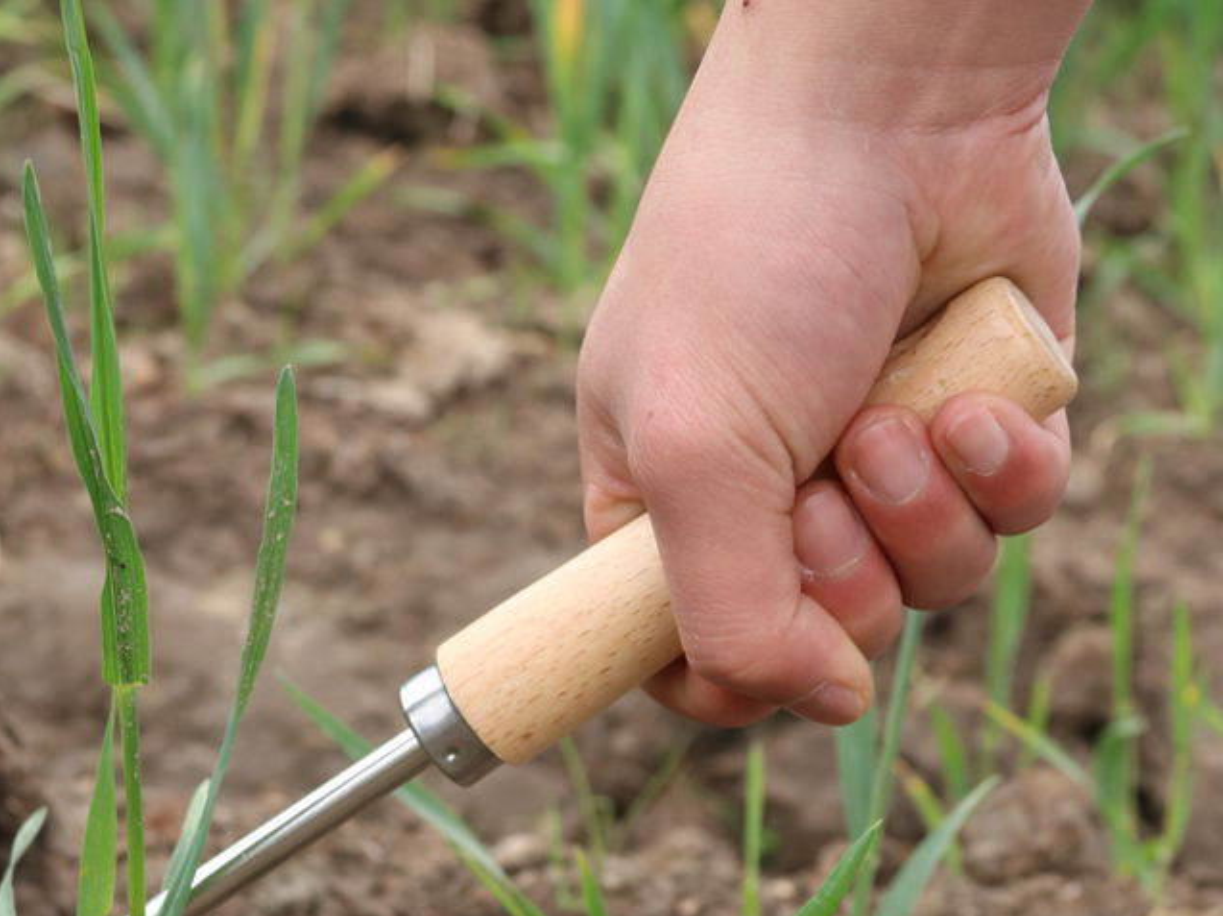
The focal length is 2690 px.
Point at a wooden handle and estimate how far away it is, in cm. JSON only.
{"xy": [623, 571], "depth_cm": 50.2}
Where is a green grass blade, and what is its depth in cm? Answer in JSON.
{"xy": [250, 657], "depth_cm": 46.0}
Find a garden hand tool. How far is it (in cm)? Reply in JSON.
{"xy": [503, 701], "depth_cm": 49.1}
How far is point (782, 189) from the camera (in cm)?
48.8
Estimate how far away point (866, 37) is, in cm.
48.4
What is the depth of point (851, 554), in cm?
51.6
